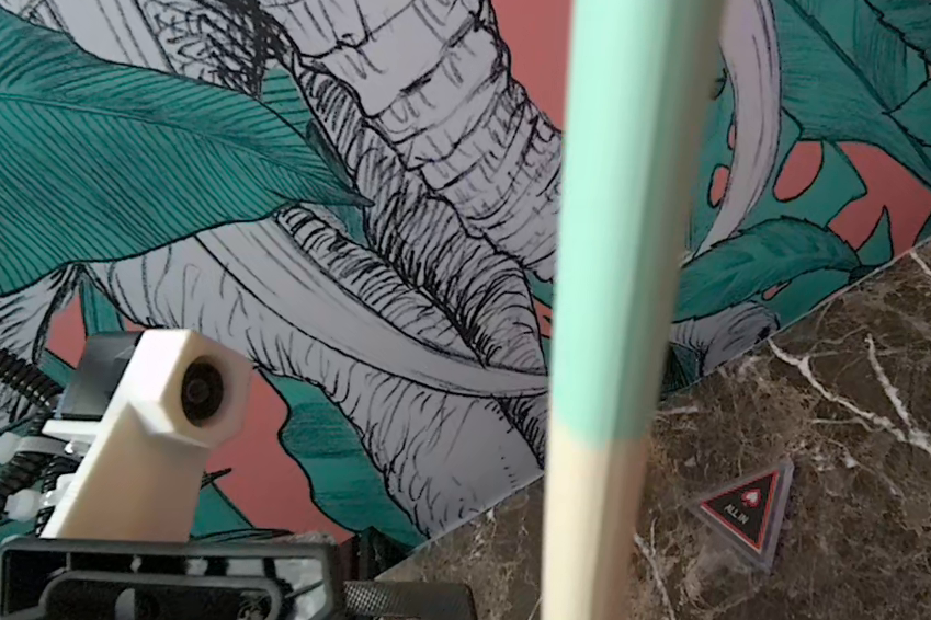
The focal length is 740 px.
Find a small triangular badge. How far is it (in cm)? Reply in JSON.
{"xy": [741, 508], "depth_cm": 45.3}
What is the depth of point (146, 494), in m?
0.218
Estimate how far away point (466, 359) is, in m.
0.566
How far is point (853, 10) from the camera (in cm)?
50.4
